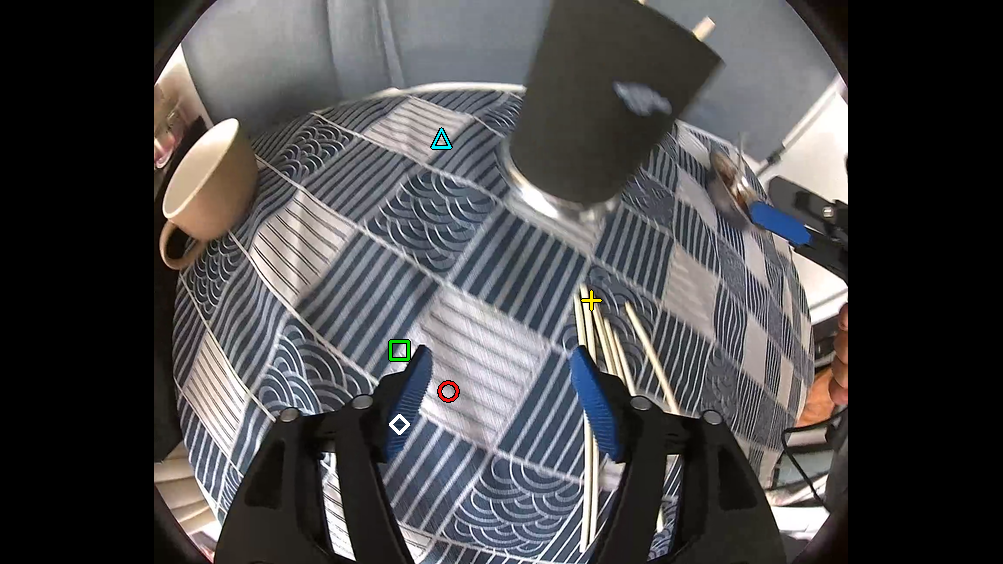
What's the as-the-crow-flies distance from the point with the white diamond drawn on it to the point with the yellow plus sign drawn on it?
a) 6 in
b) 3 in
a)
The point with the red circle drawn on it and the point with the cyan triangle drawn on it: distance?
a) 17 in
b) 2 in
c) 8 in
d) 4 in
c)
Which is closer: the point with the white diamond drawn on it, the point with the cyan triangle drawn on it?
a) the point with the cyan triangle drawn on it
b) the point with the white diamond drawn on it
b)
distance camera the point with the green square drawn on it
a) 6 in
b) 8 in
a)
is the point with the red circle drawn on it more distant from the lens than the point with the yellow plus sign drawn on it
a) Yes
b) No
b)
